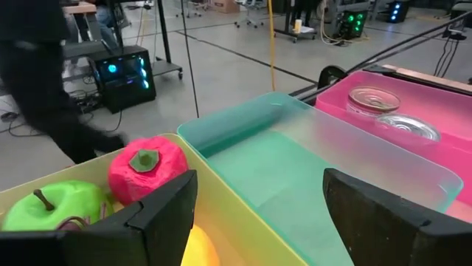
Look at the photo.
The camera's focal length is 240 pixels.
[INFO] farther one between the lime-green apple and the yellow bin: The yellow bin
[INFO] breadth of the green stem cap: 27 mm
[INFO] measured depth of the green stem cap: 219 mm
